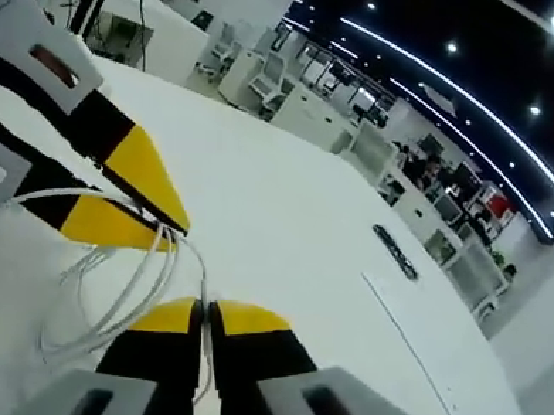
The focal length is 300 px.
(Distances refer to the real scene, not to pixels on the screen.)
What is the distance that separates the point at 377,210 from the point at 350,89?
518.6 cm

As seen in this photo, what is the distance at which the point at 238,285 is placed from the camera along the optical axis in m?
0.249

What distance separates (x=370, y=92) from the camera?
536.7 centimetres

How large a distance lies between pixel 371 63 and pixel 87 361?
6485mm

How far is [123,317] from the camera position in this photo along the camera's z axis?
154mm

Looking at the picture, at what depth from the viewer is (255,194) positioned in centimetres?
39.2

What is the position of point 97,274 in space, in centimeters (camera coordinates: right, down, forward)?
(-11.1, 4.6, 16.2)

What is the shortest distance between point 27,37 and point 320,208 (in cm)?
47.9

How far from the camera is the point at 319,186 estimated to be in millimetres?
605

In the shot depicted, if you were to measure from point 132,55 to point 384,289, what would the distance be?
2.156 m

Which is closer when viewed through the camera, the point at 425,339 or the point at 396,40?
the point at 425,339

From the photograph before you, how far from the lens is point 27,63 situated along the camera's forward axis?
77mm

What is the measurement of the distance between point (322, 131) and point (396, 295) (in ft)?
8.259

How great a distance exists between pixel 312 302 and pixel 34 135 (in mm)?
317

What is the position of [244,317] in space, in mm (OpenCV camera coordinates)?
(-10, 41, 105)

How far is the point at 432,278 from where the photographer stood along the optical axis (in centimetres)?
72.0

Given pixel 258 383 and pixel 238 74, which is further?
pixel 238 74

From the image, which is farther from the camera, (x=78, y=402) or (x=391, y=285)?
(x=391, y=285)

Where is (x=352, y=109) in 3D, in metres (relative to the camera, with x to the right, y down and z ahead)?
(1.519, -1.820, 5.460)

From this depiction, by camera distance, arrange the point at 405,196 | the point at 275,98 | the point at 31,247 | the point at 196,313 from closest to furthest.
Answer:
the point at 196,313 < the point at 31,247 < the point at 405,196 < the point at 275,98

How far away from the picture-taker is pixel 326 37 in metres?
5.266

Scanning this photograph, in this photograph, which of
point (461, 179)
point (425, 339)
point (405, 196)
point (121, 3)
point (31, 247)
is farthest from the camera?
point (461, 179)

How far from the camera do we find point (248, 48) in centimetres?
360.7
